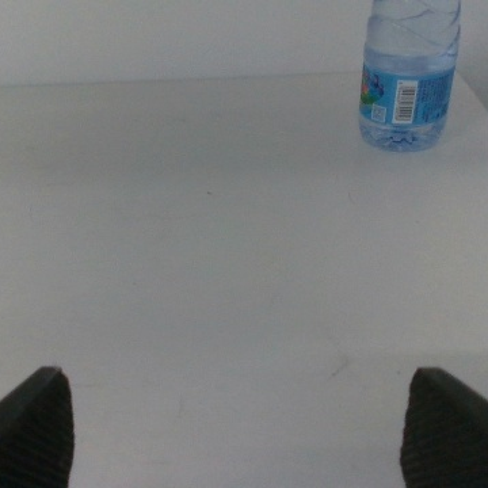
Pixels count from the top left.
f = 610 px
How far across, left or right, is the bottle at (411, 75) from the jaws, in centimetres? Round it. Looks like 14 centimetres right.
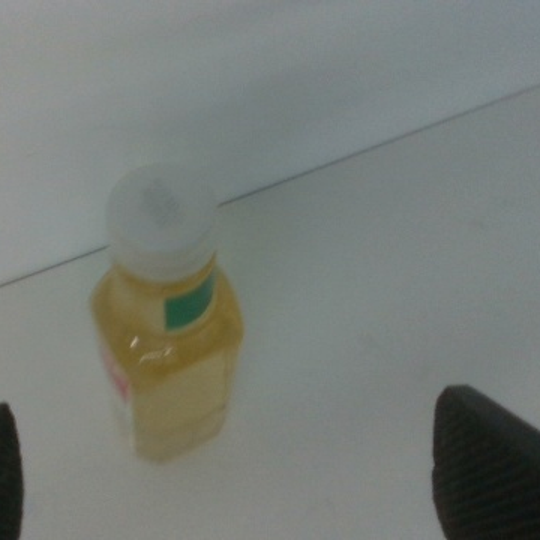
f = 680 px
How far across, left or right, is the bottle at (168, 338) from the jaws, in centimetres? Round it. Looks like 2 centimetres left.
